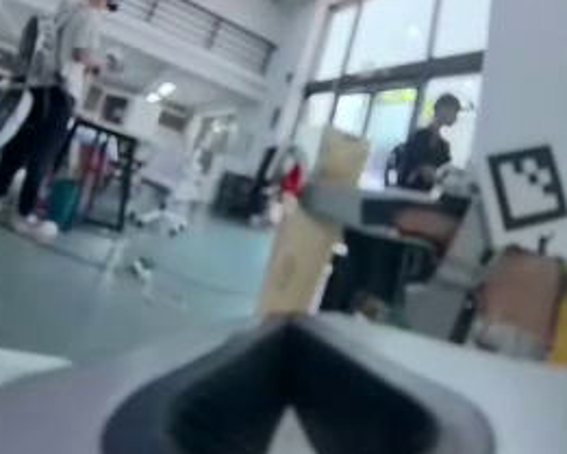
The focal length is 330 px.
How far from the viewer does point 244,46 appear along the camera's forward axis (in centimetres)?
583.3

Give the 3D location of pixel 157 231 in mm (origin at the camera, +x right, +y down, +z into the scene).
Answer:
(-1117, 63, 2834)

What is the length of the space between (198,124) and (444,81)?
619.9 centimetres

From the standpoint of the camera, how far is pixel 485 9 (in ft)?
9.439

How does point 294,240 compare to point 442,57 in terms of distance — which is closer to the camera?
point 294,240

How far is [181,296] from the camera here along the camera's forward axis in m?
1.723

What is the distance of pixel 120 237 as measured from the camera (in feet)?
7.446

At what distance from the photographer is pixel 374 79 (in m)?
4.160

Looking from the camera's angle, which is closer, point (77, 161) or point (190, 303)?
point (190, 303)

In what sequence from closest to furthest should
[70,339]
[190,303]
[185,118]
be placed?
[70,339]
[190,303]
[185,118]

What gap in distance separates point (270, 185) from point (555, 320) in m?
4.804

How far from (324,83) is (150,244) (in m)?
4.016

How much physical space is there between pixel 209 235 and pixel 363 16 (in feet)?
14.123

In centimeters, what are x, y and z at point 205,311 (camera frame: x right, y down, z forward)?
(-38.9, 43.4, 164.9)

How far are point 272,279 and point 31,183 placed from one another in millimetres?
1981

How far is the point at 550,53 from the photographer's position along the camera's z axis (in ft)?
6.853

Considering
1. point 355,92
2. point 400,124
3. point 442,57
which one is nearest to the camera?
point 442,57

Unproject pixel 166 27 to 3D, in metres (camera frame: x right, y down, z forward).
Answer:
(-2.220, -3.625, 5.084)

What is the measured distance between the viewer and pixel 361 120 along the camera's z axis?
4355 millimetres

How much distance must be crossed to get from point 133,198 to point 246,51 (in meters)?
3.876

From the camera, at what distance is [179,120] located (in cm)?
792.4

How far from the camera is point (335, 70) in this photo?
16.174 feet
